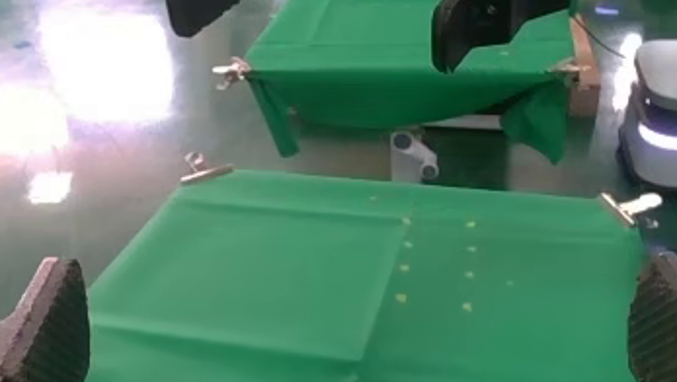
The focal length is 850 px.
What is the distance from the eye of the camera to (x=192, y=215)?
3.493ft

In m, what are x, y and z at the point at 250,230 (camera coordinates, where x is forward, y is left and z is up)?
(1.039, 0.109, -0.050)

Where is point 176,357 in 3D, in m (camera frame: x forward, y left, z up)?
(0.834, 0.162, -0.167)

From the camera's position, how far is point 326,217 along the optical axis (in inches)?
42.35

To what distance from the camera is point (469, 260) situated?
1001 mm

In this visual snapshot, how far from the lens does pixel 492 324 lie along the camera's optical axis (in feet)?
2.95

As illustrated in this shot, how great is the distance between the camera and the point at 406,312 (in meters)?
0.91

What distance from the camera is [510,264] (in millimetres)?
998

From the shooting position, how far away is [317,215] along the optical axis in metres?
1.07

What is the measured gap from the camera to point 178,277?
37.32 inches

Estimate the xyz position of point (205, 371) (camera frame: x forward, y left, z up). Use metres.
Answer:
(0.818, 0.130, -0.177)

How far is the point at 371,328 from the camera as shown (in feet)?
2.90
